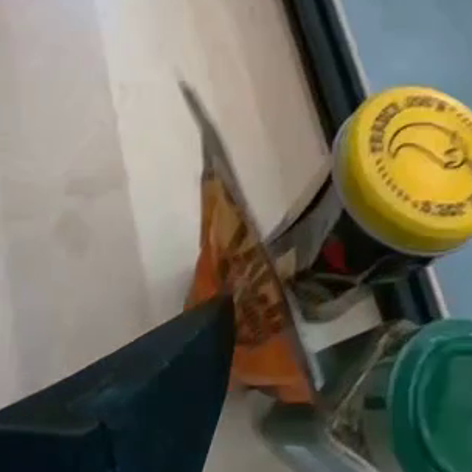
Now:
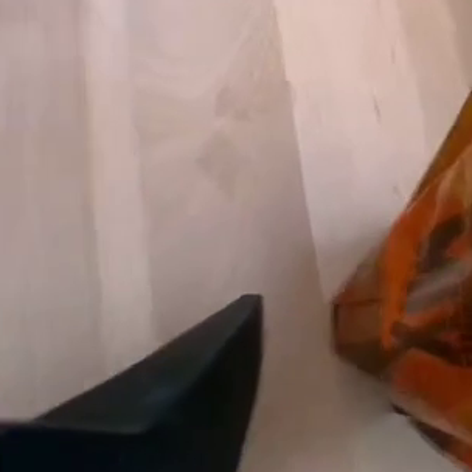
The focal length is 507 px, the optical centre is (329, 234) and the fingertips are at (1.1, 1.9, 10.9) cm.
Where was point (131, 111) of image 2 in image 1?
out of view
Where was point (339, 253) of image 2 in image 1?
[165, 287]
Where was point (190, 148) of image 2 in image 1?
[46, 224]
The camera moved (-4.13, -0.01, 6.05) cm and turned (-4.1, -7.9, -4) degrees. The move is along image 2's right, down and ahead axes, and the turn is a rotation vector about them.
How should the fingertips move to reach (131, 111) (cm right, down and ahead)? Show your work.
Same point in image 1: out of view, so can't triangulate
Depth ≈ 15.1 cm
Right of the camera = (x − centre x) × depth / focal length = (131 − 329) × 15.1 / 507 = -5.9 cm
Down from the camera = (y − centre y) × depth / focal length = (111 − 234) × 15.1 / 507 = -3.7 cm
Offset = (right, down, depth) − fingertips = (-5.9, -3.7, 15.1) − (1.1, 1.9, 10.9) = (-7.0, -5.6, 4.2) cm
Between the fingers? no
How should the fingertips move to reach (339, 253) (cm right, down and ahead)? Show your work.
Same point in image 1: (165, 287)
Lens distortion: small
Corrected for the turn = (165, 287) rotated by (4.1, 7.9, 4) degrees = (238, 241)
Parallax in x = 238 − 339 = -101 px
Pixels from centre = 238 − 329 = -91 px
Depth = (focal length × move right − pixels from centre × move ahead) / parallax = (507 × (-4.13) − (-91) × 6.05) / (-101) = (-2093.91 − (-550.55)) / (-101) = -1543.36 / (-101) = 15.3 cm
Right of the camera = (x − centre x) × depth / focal length = (339 − 329) × 15.3 / 507 = 0.3 cm
Down from the camera = (y − centre y) × depth / focal length = (253 − 234) × 15.3 / 507 = 0.6 cm
Offset = (right, down, depth) − fingertips = (0.3, 0.6, 15.3) − (1.1, 1.9, 10.9) = (-0.8, -1.3, 4.4) cm
Between the fingers? no
